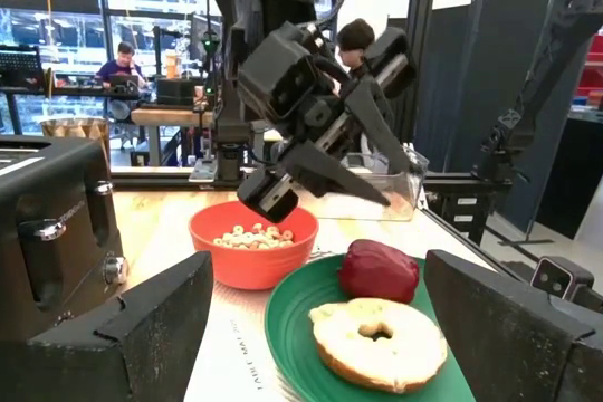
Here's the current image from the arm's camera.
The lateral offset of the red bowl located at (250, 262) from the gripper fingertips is two inches left.
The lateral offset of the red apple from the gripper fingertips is three inches right.
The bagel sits eight inches from the gripper's fingertips.
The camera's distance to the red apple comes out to fourteen inches.
